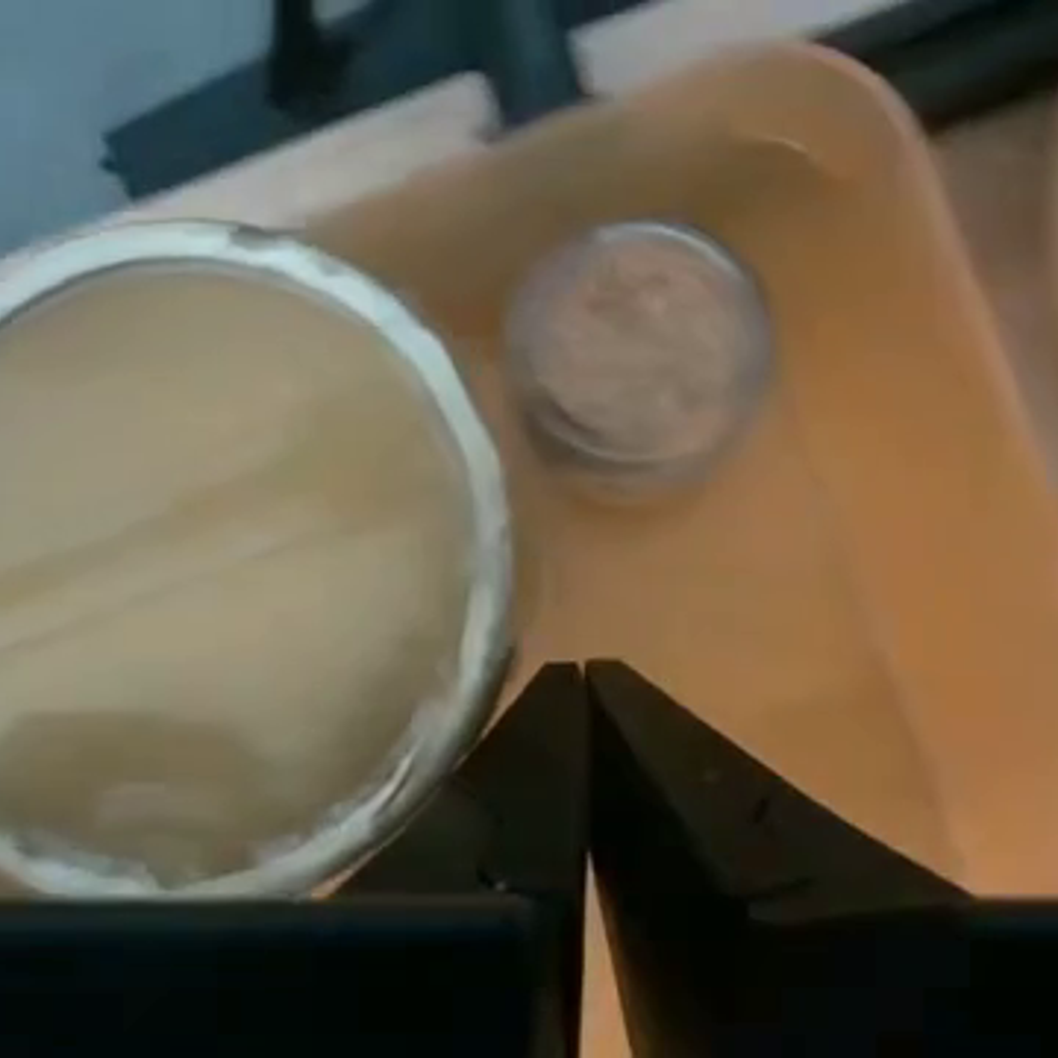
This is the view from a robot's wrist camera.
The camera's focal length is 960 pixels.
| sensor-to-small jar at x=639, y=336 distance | 5.2 inches |
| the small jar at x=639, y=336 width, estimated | 1.4 inches |
